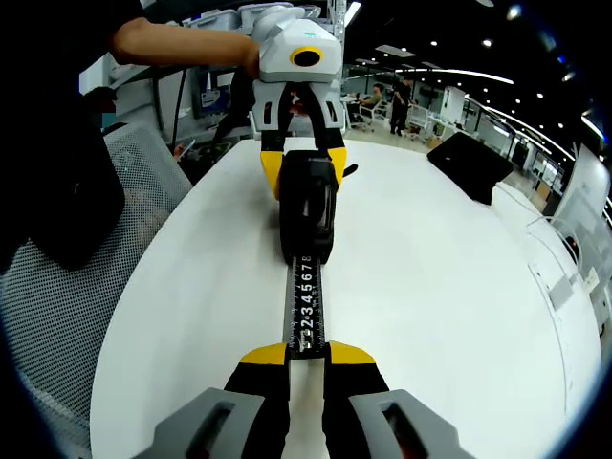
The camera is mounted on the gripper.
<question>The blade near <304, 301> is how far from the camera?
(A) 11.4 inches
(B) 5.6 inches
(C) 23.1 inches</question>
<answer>B</answer>
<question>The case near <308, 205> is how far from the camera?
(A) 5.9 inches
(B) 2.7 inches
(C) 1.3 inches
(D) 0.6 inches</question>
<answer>A</answer>
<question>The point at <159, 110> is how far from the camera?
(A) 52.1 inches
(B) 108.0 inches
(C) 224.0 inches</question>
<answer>A</answer>
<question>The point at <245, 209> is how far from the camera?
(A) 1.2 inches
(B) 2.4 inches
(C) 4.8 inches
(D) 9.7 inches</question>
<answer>D</answer>
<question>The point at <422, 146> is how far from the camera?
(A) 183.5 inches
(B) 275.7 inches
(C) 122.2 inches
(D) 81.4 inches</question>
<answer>C</answer>
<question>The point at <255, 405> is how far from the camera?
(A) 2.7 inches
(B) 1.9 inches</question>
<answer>B</answer>
